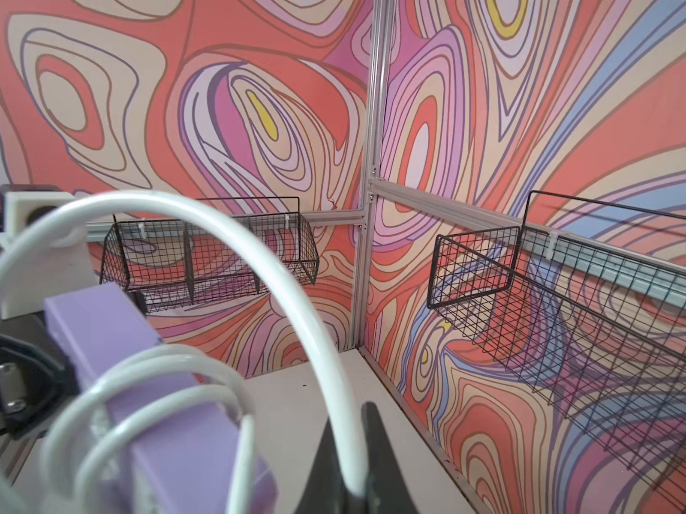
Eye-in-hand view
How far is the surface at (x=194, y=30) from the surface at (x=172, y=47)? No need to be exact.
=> 5 cm.
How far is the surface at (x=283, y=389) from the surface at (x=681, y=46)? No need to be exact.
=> 81 cm.
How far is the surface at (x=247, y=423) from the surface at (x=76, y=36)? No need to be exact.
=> 65 cm.
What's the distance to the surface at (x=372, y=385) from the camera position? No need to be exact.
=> 73 cm.
